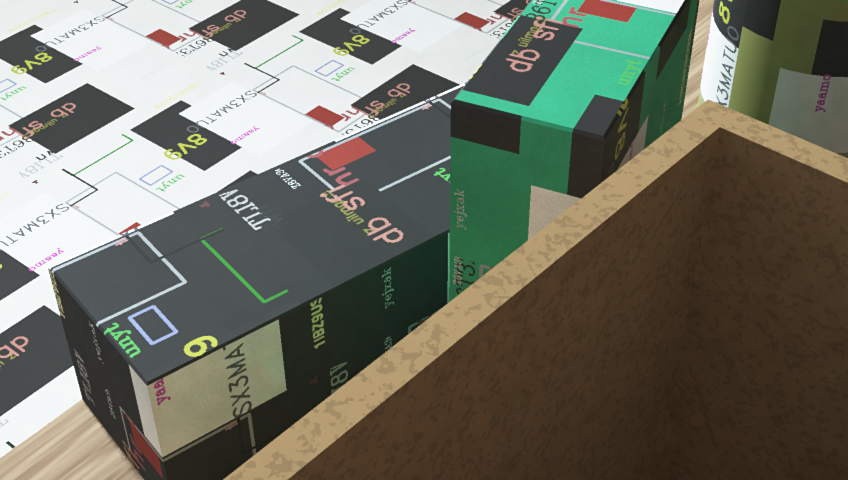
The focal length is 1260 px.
1. Quick one: depth of the box near (261, 296) in mm? Digits only.
420
2. what is distance of the point at (81, 322) to the camera
Measure in mm. Digits only.
426
3. How far apart, point to point, are the box near (261, 296) and the point at (628, 289) in mm? Digits only.
148
4. I'd like the distance from the camera to the point at (115, 177). Measure in mm. Digits only.
1879
5. What's the z-distance of the point at (755, 349) from the camera in mm? Digits only.
347
6. Please report the distance between the lens and the point at (628, 289). Measure in mm. Digits only.
317
7. What is the distance between the point at (755, 349) and the point at (659, 126), measured point to point in mm? Digits only.
72
